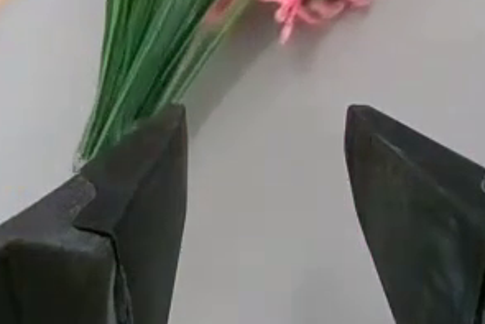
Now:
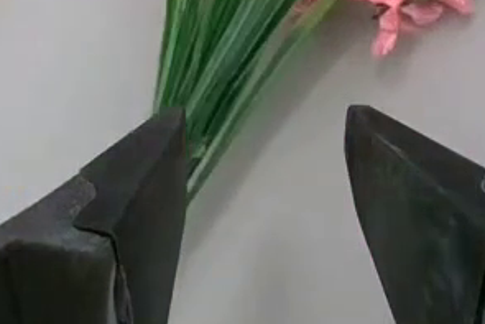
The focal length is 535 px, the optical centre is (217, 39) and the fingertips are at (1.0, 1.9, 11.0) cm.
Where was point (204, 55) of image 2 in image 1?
[132, 56]
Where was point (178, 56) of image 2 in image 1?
[113, 61]
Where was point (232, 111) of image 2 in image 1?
[159, 103]
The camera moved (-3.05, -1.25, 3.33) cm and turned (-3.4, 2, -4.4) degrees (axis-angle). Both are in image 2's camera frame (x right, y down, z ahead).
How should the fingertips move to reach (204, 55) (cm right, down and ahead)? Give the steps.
Match in image 1: (132, 56)
Lens distortion: small
Corrected for the turn = (132, 56) rotated by (3.4, -2, 4.4) degrees = (113, 17)
Disparity in x = 113 − 204 = -91 px
Pixels from centre = 113 − 217 = -104 px
Depth = (focal length × move right − pixels from centre × move ahead) / disparity = (535 × (-3.05) − (-104) × 3.33) / (-91) = (-1631.75 − (-346.32)) / (-91) = -1285.43 / (-91) = 14.1 cm
Right of the camera = (x − centre x) × depth / focal length = (204 − 217) × 14.1 / 535 = -0.3 cm
Down from the camera = (y − centre y) × depth / focal length = (55 − 39) × 14.1 / 535 = 0.4 cm
Offset = (right, down, depth) − fingertips = (-0.3, 0.4, 14.1) − (1.0, 1.9, 11.0) = (-1.3, -1.5, 3.1) cm
Between the fingers? no
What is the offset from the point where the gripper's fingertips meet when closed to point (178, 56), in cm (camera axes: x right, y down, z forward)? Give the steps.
Match in image 1: (113, 61)
Lens distortion: small
Corrected for the turn = (113, 61) rotated by (3.4, -2, 4.4) degrees = (93, 20)
Disparity in x = 93 − 178 = -85 px
Pixels from centre = 93 − 217 = -124 px
Depth = (focal length × move right − pixels from centre × move ahead) / disparity = (535 × (-3.05) − (-124) × 3.33) / (-85) = (-1631.75 − (-412.92)) / (-85) = -1218.83 / (-85) = 14.3 cm
Right of the camera = (x − centre x) × depth / focal length = (178 − 217) × 14.3 / 535 = -1.0 cm
Down from the camera = (y − centre y) × depth / focal length = (56 − 39) × 14.3 / 535 = 0.5 cm
Offset = (right, down, depth) − fingertips = (-1.0, 0.5, 14.3) − (1.0, 1.9, 11.0) = (-2.0, -1.4, 3.3) cm
Between the fingers? no
